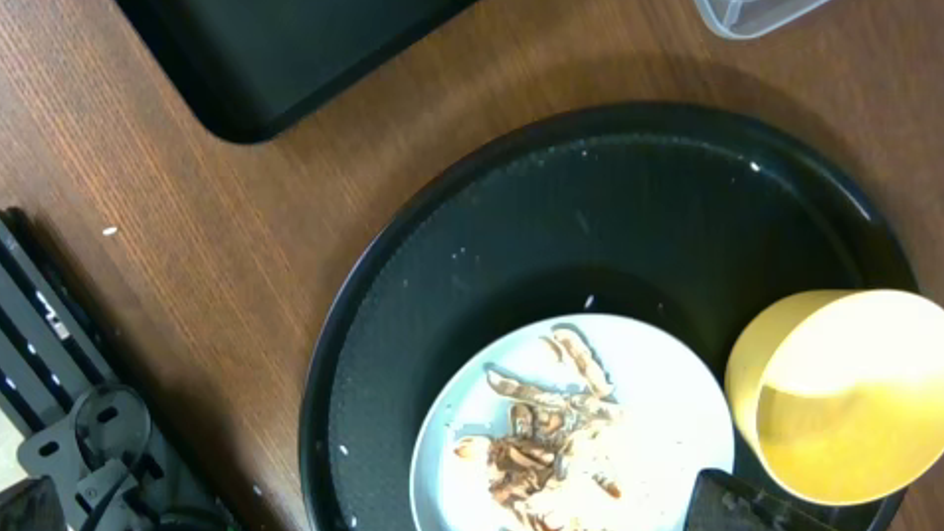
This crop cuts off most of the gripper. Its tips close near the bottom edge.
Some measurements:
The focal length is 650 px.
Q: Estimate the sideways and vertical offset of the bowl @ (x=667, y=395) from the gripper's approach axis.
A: Right by 16.6 cm, down by 15.0 cm.
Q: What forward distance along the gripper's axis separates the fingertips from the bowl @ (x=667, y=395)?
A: 23.4 cm.
